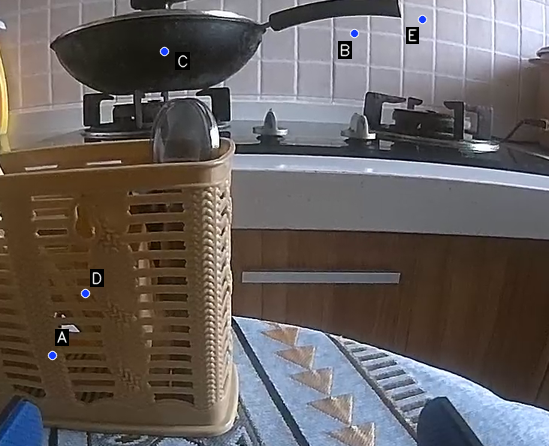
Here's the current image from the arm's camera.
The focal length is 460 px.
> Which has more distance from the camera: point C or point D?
Point C
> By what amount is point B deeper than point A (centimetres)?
69.4 centimetres
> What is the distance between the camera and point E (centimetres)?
89.7 centimetres
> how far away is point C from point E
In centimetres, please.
62.4 centimetres
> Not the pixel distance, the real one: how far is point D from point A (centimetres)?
4.4 centimetres
